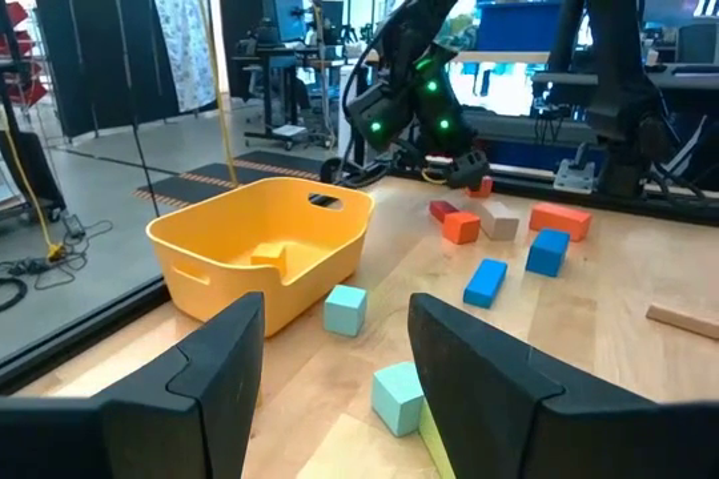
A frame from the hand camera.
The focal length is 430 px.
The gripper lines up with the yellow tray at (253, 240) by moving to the left.
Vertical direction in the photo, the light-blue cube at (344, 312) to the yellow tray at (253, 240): up.
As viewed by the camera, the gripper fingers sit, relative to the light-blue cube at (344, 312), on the left.
